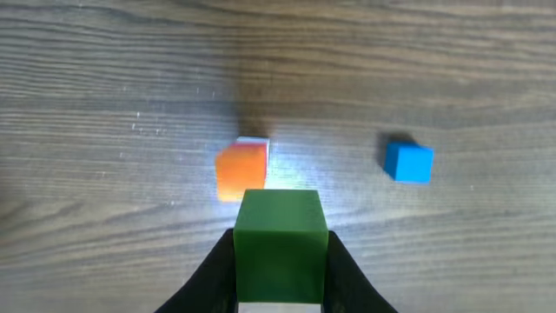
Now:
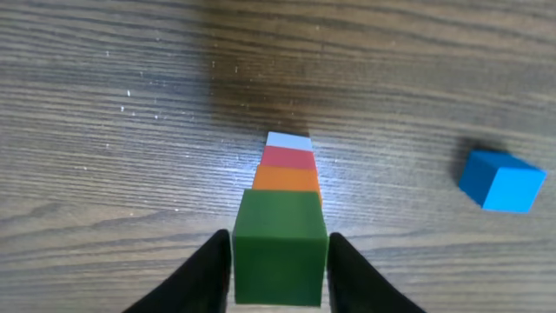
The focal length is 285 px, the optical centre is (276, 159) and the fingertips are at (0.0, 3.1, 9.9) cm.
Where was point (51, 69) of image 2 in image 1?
[85, 100]
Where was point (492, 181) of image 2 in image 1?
[398, 159]
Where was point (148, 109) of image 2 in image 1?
[152, 125]
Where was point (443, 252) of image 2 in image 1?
[384, 227]
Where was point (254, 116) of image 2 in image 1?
[228, 126]
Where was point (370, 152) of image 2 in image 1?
[315, 148]
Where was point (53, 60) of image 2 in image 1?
[86, 94]
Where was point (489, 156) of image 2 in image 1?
[398, 144]
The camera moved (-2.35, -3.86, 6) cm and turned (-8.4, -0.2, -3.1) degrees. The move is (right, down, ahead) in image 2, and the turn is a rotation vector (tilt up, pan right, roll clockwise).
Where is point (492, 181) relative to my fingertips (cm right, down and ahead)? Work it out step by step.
Match in image 1: (398, 159)
Lens distortion: small
Without the rotation = (398, 159) rotated by (8.4, 0.2, 3.1) degrees = (401, 124)
Disparity in x = 401 - 492 = -91 px
Pixels from centre = 401 - 276 = 125 px
Depth = (focal length · move right - pixels from centre · move ahead) / disparity = (285 · (-2.35) - 125 · 6) / (-91) = (-669.75 - 750) / (-91) = -1419.75 / (-91) = 15.6 cm
Right of the camera ≈ 12.0 cm
Down from the camera ≈ 1.2 cm
From the fingertips = (right, down, depth) - fingertips = (12.0, 1.2, 15.6) - (0.0, 3.1, 9.9) = (12.0, -1.9, 5.7) cm
Between the fingers? no
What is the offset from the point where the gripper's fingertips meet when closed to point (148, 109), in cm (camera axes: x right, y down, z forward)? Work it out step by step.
Match in image 1: (152, 125)
Lens distortion: small
Without the rotation = (152, 125) rotated by (8.4, 0.2, 3.1) degrees = (153, 75)
Disparity in y = 75 - 109 = -34 px
Pixels from centre = 75 - 159 = -84 px
Depth = (focal length · move down - pixels from centre · move ahead) / disparity = (285 · (-3.86) - (-84) · 6) / (-34) = (-1100.1 - (-504)) / (-34) = -596.1 / (-34) = 17.5 cm
Right of the camera = (x - centre x) · depth / focal length = (148 - 276) · 17.5 / 285 = -7.9 cm
Down from the camera = (y - centre y) · depth / focal length = (109 - 159) · 17.5 / 285 = -3.1 cm
From the fingertips = (right, down, depth) - fingertips = (-7.9, -3.1, 17.5) - (0.0, 3.1, 9.9) = (-7.9, -6.2, 7.6) cm
Between the fingers? no
